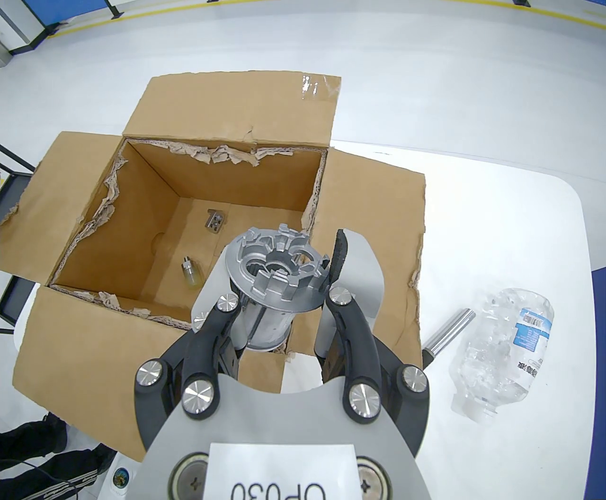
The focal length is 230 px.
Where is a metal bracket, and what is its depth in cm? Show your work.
Position in the image: (215, 220)
Edges: (212, 232), (217, 209)
Size in pixels = √((217 - 212)² + (232 - 209)²) = 24 px
Real size ≈ 4.2 cm
Distance from the camera = focal length · real size / size in pixels = 230 · 4.2 / 24 = 40.2 cm
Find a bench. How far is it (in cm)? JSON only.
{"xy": [521, 227], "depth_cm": 35.8}
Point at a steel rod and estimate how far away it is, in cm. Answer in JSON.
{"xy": [447, 328], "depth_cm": 31.7}
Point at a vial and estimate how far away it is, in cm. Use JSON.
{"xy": [190, 273], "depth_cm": 38.1}
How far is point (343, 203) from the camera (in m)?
0.249
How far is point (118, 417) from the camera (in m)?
0.202
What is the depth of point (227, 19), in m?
1.950
